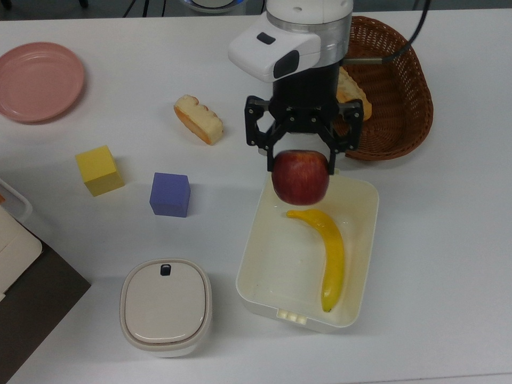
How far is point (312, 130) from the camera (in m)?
0.578
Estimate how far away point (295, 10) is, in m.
0.450
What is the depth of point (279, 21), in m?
0.467
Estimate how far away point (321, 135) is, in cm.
57.5
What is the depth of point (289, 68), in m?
0.467
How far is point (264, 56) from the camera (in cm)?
45.1
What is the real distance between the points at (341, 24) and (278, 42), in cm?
6.5
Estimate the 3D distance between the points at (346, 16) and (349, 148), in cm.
17.4
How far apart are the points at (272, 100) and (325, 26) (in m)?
0.124
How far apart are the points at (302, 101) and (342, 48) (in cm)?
7.0
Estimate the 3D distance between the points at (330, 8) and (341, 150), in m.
0.193
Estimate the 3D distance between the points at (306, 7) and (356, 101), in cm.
15.4
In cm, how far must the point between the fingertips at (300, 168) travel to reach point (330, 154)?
4.8
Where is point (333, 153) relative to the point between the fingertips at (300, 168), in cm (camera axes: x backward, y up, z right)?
3.6, 1.6, 3.9
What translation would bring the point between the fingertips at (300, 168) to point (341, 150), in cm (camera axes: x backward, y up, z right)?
4.3, 2.0, 4.7
